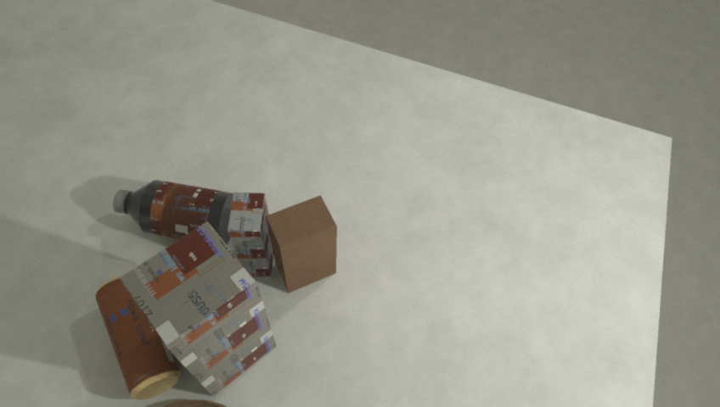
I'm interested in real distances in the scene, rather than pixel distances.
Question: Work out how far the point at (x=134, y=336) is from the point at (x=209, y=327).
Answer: around 164 mm

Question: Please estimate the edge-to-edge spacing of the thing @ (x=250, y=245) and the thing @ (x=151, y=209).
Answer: around 24 mm

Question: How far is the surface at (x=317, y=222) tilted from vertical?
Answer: around 90°

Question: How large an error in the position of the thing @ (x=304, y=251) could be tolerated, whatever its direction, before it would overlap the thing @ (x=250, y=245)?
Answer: around 4 mm

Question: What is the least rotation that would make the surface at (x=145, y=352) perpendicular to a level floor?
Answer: around 76°

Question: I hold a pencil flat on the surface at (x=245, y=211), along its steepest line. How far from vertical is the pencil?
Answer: around 90°

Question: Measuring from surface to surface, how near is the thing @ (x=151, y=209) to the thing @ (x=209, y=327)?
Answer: around 62 mm

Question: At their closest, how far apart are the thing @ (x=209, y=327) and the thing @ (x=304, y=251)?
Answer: around 50 mm

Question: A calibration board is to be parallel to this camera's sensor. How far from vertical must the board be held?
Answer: around 59°

